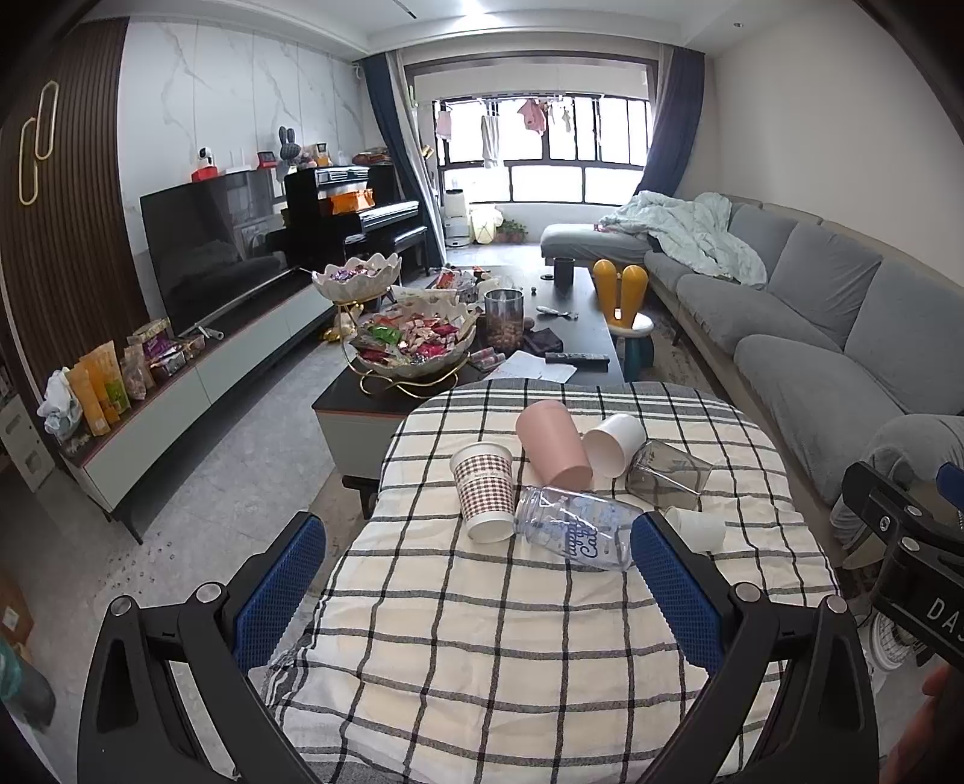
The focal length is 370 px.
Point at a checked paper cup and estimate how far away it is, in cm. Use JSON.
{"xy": [484, 496], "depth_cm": 36.5}
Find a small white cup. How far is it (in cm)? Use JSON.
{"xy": [696, 529], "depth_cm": 31.6}
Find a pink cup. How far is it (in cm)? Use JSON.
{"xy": [552, 445], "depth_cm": 41.8}
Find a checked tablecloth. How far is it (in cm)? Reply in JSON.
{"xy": [482, 639], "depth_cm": 28.8}
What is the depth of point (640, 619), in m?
0.285
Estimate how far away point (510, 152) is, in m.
3.721
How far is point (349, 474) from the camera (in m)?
0.889
